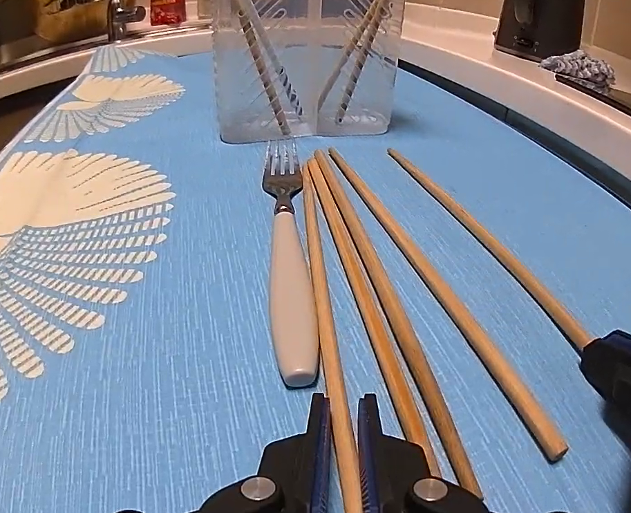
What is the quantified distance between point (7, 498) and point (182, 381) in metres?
0.077

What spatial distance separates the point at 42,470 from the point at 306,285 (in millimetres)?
122

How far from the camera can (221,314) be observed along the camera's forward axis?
0.548 feet

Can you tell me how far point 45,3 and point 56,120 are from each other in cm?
74.0

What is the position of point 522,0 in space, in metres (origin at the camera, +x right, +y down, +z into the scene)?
(0.313, -0.417, 0.527)

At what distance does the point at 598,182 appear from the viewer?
30.2cm

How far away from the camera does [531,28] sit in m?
0.559

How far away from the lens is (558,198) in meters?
0.268

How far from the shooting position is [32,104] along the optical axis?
2.032ft

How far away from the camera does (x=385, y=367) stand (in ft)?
0.457

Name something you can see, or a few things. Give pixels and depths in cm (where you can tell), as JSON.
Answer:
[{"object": "blue mat", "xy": [586, 238], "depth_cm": 22.7}, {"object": "clear plastic utensil holder", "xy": [306, 44]}, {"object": "white-handled fork", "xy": [292, 300], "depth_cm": 16.3}, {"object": "wooden chopstick", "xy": [329, 334], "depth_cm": 15.4}]

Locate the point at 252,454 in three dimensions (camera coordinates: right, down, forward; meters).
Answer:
(-0.020, 0.058, 0.116)

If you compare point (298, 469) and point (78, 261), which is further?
point (78, 261)

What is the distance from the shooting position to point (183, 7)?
1020 millimetres

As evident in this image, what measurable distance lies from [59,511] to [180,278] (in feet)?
0.374

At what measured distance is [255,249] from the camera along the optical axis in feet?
0.670

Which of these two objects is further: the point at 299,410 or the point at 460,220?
the point at 460,220

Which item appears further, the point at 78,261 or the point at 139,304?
the point at 78,261
